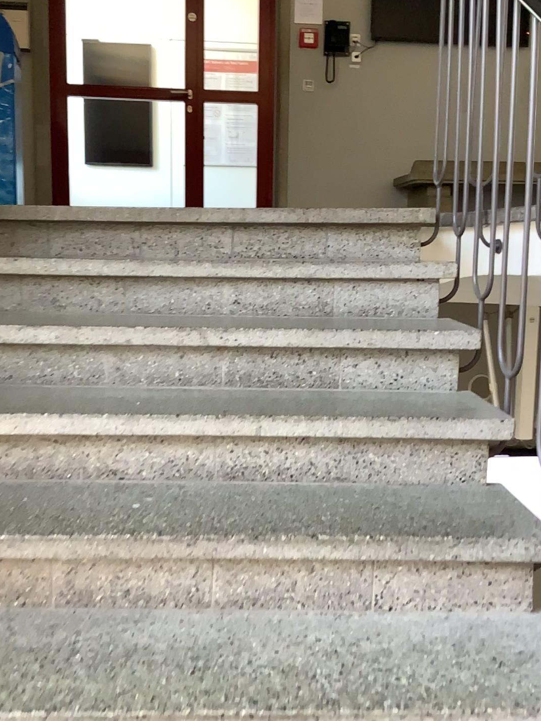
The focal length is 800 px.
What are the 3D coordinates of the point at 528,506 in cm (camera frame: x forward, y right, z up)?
(164, 52, -29)

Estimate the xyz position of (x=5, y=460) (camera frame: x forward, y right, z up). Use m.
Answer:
(1.83, -0.61, -0.23)

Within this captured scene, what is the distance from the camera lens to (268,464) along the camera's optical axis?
1828 mm

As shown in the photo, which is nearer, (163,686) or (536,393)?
(163,686)

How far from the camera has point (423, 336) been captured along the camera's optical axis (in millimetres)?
2213

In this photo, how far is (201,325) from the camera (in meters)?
2.25

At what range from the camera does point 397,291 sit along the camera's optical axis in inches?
94.3

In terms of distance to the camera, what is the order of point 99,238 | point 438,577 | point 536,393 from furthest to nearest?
point 99,238, point 536,393, point 438,577

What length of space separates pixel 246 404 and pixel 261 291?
580 millimetres

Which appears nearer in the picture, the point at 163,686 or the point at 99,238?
the point at 163,686

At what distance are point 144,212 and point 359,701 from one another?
179 cm

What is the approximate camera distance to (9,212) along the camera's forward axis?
2.64 meters

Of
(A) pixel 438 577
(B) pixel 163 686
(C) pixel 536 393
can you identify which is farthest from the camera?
(C) pixel 536 393

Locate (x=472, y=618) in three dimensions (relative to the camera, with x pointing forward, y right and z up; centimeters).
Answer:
(153, 38, -49)

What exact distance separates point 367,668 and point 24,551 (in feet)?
2.18

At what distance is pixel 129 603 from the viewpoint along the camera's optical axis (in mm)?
1524

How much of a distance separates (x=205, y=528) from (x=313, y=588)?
24 centimetres

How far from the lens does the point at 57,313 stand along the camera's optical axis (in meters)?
2.28

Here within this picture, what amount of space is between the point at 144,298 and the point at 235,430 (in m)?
0.72

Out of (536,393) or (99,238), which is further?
(99,238)

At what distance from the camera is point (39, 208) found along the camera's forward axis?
2.67 m

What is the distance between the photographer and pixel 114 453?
1859 millimetres

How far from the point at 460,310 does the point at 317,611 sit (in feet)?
3.51
